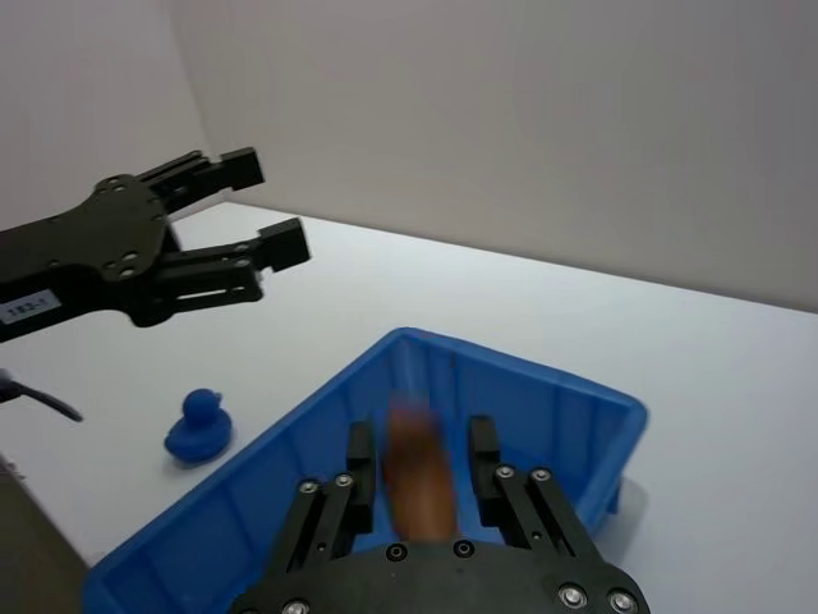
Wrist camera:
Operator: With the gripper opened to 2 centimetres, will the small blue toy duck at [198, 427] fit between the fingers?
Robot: no
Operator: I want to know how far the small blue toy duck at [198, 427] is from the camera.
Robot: approx. 0.384 metres
